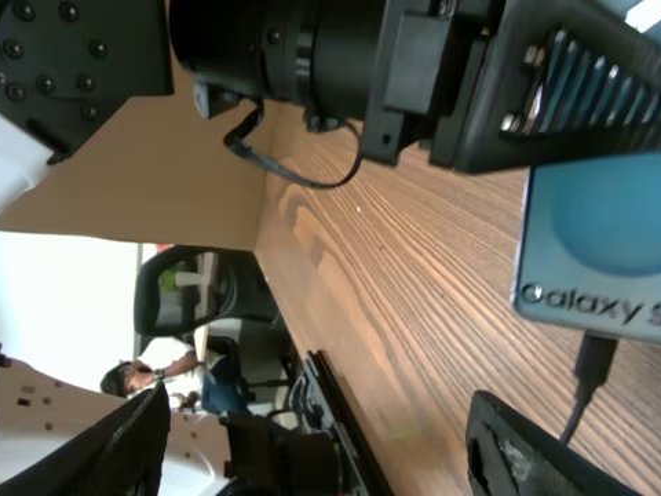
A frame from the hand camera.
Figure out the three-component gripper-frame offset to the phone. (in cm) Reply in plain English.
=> 11.1 cm to the right, 1.1 cm up and 7.0 cm forward from the fingertips.
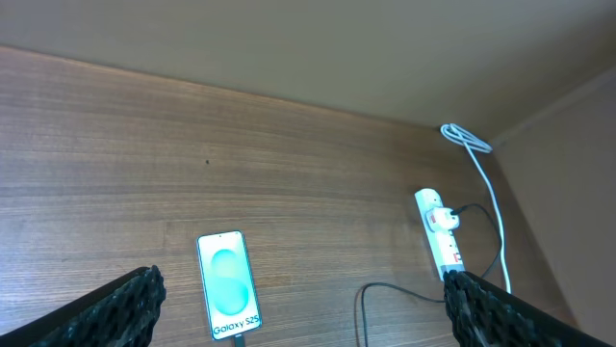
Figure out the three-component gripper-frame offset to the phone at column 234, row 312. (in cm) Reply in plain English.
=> 10.3 cm to the left, 29.0 cm down and 23.2 cm forward from the fingertips.
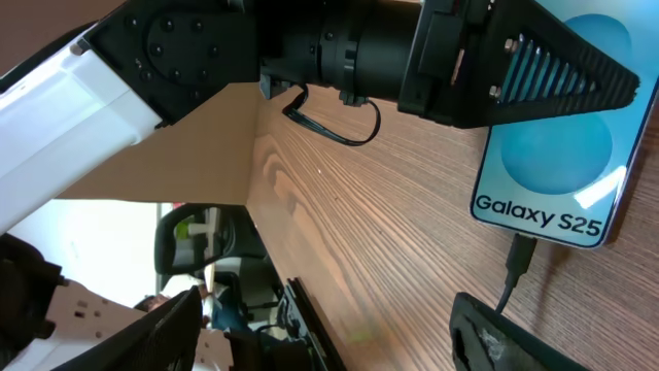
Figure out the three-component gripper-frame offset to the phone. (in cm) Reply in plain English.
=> 13.4 cm to the right, 0.3 cm up and 10.9 cm forward from the fingertips.
